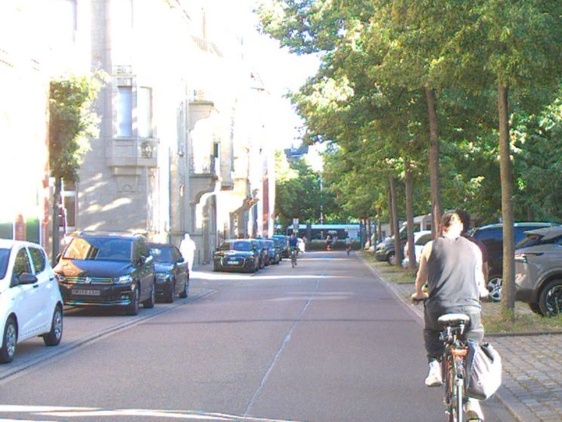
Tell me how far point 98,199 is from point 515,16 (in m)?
35.9

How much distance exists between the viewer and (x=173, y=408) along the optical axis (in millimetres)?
10976

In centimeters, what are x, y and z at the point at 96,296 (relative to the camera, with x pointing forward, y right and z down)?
(2481, -372, 165)

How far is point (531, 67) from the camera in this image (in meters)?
16.6

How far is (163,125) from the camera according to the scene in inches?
2184

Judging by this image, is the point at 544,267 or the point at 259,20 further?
the point at 259,20

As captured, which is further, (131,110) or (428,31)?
(131,110)

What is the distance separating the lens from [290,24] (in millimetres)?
30845

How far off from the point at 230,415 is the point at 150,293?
54.2ft

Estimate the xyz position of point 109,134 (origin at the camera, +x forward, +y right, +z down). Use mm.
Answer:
(50399, -7018, -2968)

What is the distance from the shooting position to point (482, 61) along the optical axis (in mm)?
20114

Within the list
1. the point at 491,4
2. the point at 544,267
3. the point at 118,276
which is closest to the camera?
the point at 491,4

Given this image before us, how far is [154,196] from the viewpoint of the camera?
51.8 meters

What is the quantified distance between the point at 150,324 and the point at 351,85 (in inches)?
412

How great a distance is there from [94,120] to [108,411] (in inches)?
1243

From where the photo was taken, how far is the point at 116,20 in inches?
1978

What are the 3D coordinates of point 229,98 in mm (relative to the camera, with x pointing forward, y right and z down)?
(71957, -2978, -6315)

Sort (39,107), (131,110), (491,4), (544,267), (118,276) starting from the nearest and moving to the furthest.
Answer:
(491,4) → (544,267) → (118,276) → (39,107) → (131,110)

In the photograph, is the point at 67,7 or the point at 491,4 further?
the point at 67,7

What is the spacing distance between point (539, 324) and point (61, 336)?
23.4 ft

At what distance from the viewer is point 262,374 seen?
44.0 feet

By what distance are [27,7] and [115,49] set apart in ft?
60.9

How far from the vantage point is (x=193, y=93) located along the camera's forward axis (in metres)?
63.6
